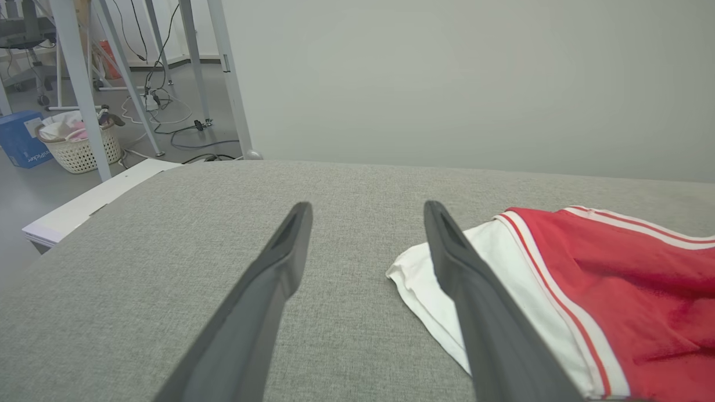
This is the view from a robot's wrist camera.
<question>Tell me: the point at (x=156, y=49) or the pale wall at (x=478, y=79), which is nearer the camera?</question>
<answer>the pale wall at (x=478, y=79)</answer>
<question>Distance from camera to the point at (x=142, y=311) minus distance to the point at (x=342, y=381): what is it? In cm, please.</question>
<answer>3.6cm</answer>
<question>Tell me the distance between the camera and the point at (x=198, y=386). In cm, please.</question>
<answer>5.2cm</answer>
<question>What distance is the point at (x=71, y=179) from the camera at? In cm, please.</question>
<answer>100.8cm</answer>
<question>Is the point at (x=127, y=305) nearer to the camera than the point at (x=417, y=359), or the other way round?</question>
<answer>the point at (x=417, y=359)</answer>
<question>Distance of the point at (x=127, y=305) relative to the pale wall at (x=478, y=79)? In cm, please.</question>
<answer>56.6cm</answer>
